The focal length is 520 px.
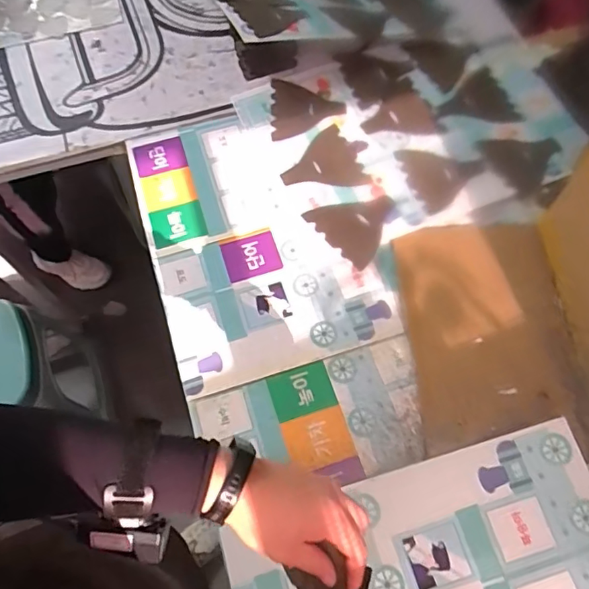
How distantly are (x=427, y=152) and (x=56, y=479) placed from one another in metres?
0.75

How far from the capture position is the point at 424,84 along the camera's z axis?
982mm

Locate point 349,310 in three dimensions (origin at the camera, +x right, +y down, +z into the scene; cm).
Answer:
(8.1, 2.4, 76.6)

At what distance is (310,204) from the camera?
85.4cm

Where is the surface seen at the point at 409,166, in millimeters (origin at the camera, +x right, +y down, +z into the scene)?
(195, -218, 883)

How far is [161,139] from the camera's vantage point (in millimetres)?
928

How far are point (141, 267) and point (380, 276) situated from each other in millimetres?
1115

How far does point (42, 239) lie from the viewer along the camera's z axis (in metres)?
1.42

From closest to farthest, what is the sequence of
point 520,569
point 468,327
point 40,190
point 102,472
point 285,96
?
1. point 102,472
2. point 520,569
3. point 468,327
4. point 285,96
5. point 40,190

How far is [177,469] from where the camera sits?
394mm

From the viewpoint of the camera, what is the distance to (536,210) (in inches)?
32.46

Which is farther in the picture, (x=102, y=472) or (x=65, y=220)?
(x=65, y=220)

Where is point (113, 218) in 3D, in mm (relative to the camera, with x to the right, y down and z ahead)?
(-599, -252, 1717)

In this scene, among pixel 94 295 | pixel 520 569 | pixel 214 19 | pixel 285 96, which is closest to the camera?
pixel 520 569

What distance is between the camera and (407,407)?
0.70 m

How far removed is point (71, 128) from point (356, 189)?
54.7 cm

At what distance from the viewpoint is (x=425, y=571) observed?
61.4 centimetres

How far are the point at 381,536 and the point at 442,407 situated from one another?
18.2cm

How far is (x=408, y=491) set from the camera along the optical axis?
648mm

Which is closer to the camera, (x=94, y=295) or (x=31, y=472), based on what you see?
(x=31, y=472)

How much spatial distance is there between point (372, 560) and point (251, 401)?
0.812 ft

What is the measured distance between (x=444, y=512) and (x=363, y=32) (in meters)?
0.86

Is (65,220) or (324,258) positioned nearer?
(324,258)
